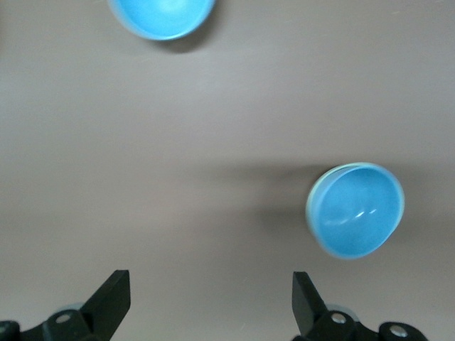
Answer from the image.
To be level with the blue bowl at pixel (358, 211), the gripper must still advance 27.0 cm.
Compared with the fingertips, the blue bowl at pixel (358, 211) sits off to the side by 21.4 cm to the right.
